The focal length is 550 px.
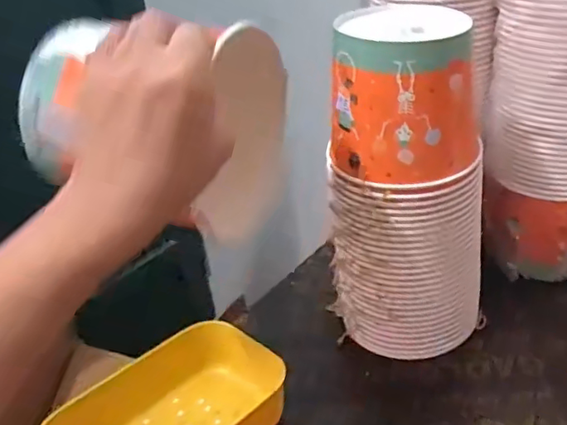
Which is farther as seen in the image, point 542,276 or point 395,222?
point 542,276

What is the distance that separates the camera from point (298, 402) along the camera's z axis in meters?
0.587

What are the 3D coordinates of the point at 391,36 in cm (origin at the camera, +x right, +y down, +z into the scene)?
(10.1, -16.1, 48.8)

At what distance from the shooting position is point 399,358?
1.976ft

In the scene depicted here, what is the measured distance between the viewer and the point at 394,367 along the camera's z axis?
1.956 ft

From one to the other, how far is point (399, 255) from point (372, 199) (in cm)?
6.6

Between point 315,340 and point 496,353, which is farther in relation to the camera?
point 315,340

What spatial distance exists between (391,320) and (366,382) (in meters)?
0.070

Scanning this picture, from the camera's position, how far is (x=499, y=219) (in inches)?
26.46

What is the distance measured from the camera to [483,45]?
0.604 metres

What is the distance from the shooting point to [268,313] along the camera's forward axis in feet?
2.306

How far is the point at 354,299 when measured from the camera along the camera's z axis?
618mm

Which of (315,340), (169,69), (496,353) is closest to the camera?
(169,69)

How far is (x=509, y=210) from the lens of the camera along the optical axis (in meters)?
0.664

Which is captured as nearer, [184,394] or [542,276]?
[184,394]

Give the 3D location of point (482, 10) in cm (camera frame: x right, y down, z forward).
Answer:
(22.6, -23.1, 58.3)

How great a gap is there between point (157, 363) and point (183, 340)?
0.031m

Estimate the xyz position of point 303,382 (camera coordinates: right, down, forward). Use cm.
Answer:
(2.8, 18.0, 60.6)

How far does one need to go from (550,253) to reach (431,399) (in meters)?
0.260

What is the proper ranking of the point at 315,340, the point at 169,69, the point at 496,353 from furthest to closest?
the point at 315,340 > the point at 496,353 > the point at 169,69

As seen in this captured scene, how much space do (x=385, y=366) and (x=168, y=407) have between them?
0.222 meters

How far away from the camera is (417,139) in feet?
1.584

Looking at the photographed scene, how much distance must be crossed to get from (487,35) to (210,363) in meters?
0.476
